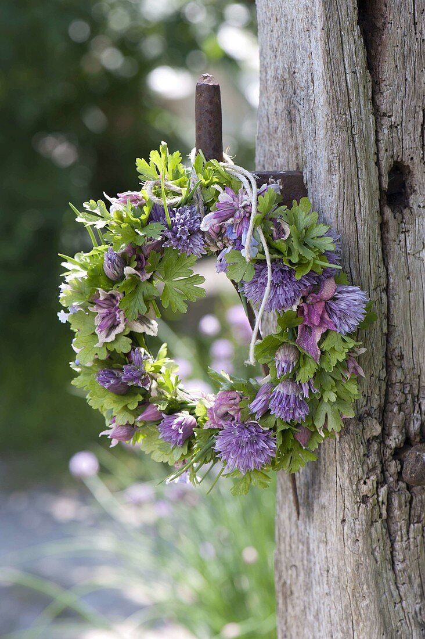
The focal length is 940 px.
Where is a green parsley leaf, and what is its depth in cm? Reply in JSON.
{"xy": [179, 280], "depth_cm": 47.5}
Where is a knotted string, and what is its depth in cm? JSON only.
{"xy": [200, 208], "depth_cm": 47.7}
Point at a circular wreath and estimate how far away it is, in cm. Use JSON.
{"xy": [265, 289], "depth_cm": 46.0}
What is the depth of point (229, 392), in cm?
49.2
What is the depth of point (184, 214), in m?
0.470
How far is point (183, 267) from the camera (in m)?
0.474
